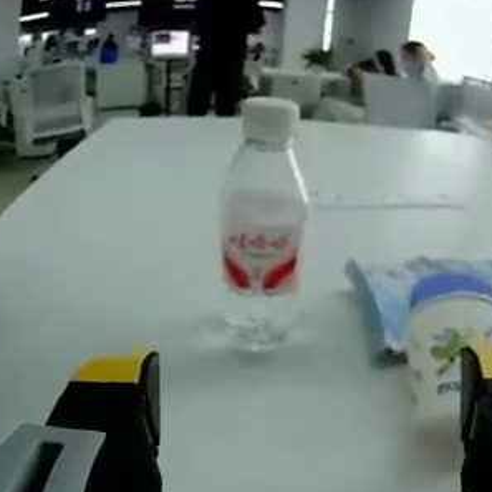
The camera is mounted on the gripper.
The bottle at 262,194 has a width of 1.9 inches.
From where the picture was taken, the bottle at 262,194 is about 7.7 inches away.
